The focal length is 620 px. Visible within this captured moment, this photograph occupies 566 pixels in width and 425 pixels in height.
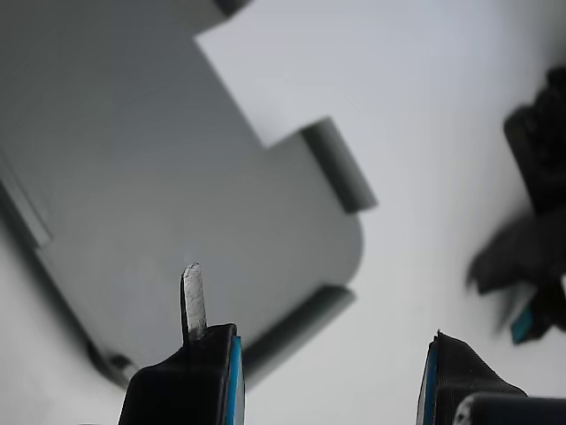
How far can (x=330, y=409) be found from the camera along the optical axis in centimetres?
40.5

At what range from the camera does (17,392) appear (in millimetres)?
288

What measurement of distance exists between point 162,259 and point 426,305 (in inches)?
9.50

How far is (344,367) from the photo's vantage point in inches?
16.30

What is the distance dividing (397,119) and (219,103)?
0.599ft

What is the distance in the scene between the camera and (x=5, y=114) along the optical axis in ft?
0.847

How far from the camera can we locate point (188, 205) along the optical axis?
0.307 meters

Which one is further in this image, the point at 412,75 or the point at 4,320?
the point at 412,75

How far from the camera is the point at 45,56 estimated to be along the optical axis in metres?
0.270

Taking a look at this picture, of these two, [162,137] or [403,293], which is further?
[403,293]

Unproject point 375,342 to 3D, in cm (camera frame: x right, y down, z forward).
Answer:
(5.9, 8.3, 43.1)

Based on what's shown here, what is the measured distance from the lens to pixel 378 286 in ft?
1.430

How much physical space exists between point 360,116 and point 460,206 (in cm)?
12.4

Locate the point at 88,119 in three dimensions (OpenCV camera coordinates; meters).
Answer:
(-0.101, -0.053, 0.282)

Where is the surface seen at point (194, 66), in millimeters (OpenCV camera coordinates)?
(-53, -86, 316)

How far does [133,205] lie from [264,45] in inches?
6.44

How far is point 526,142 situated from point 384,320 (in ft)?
0.770

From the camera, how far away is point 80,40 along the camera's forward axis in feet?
0.921

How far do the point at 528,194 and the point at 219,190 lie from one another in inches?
14.19

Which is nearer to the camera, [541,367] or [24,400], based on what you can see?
[24,400]

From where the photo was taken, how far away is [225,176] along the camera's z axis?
1.049ft
